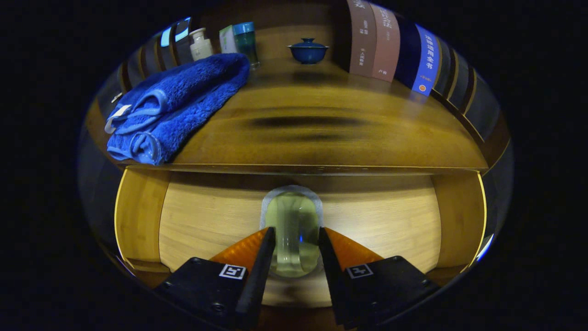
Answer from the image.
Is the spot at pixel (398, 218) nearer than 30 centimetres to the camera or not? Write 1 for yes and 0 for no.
1
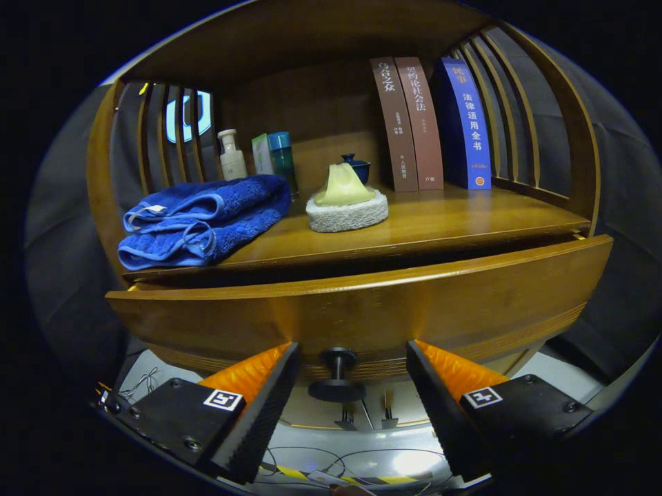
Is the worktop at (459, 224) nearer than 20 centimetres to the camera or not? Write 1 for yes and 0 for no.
1
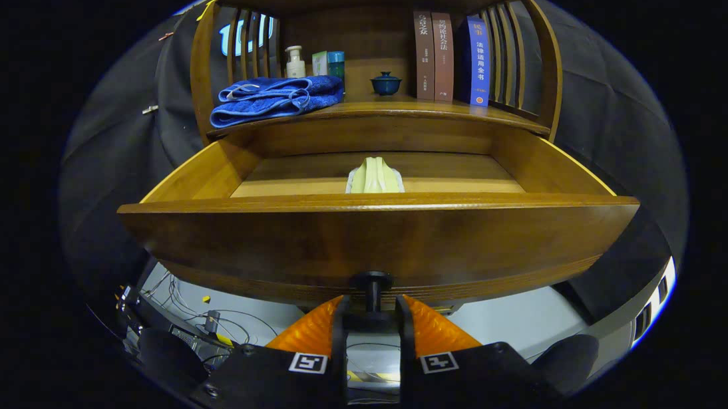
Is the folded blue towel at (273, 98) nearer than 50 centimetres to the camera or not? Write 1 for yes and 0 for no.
1
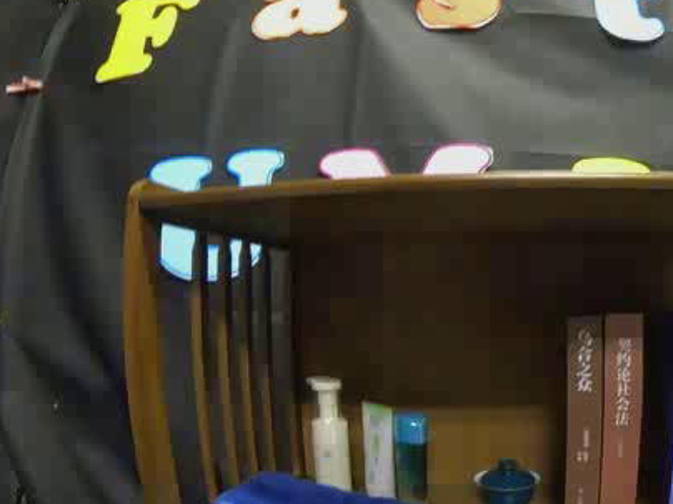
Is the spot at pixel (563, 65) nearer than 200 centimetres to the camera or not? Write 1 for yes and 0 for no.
1
